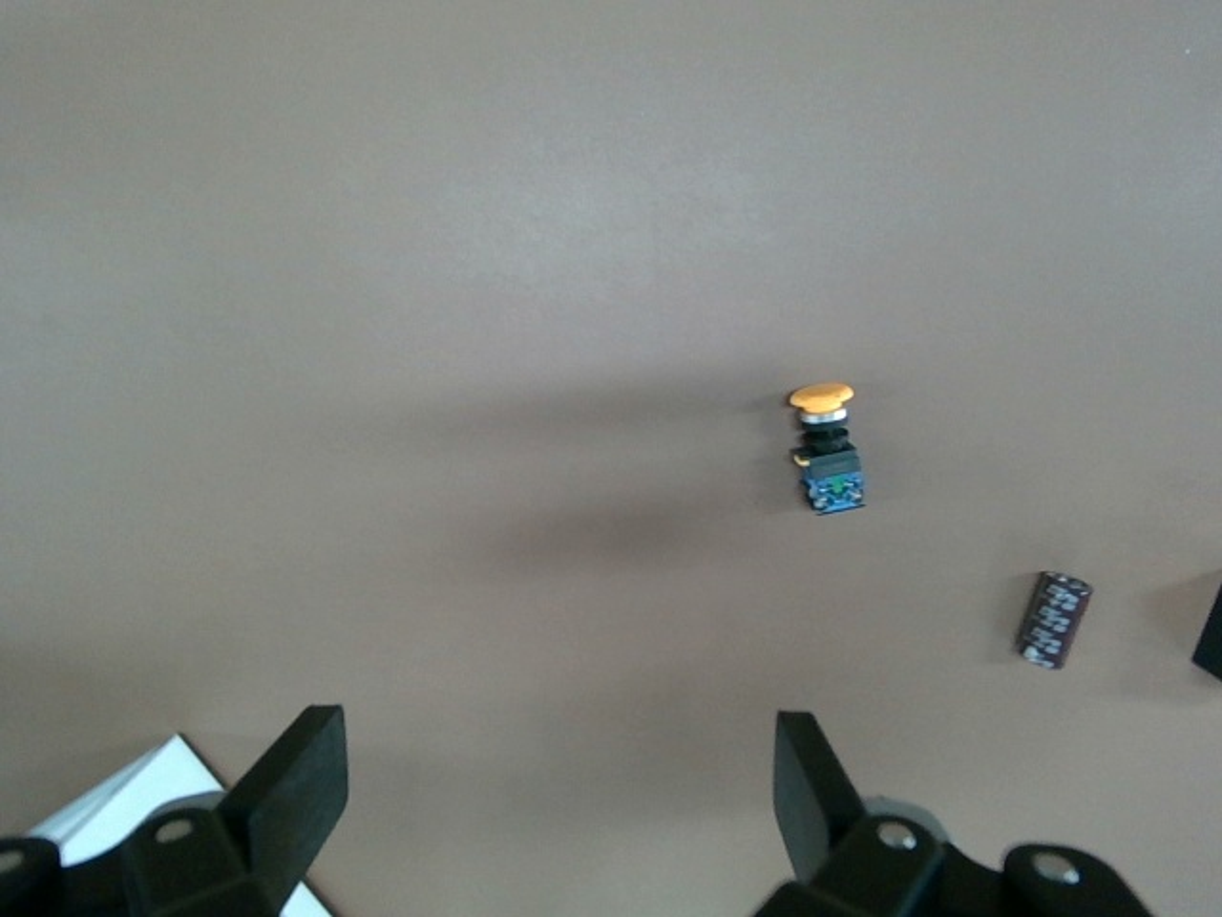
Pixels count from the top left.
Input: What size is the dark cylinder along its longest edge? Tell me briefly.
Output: Around 6.6 cm, longest side.
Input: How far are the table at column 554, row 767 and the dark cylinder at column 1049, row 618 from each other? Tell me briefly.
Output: ~36.5 cm
